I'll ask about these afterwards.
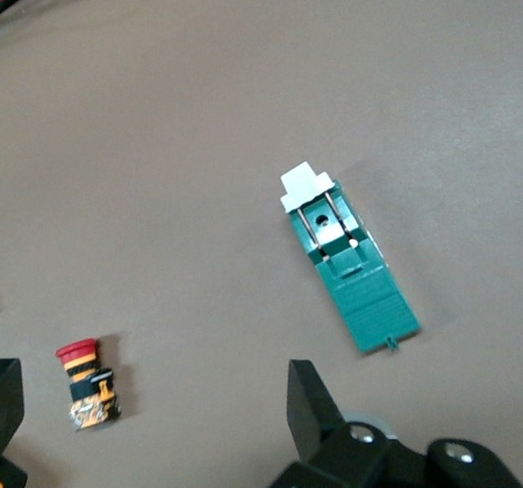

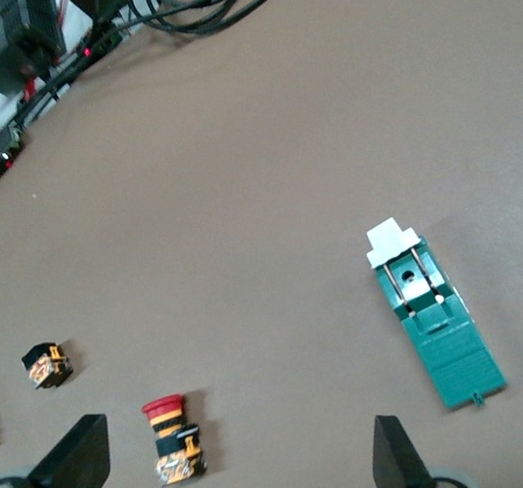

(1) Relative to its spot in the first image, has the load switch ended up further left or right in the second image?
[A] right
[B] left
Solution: A
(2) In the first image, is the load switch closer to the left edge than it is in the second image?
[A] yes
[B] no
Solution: A
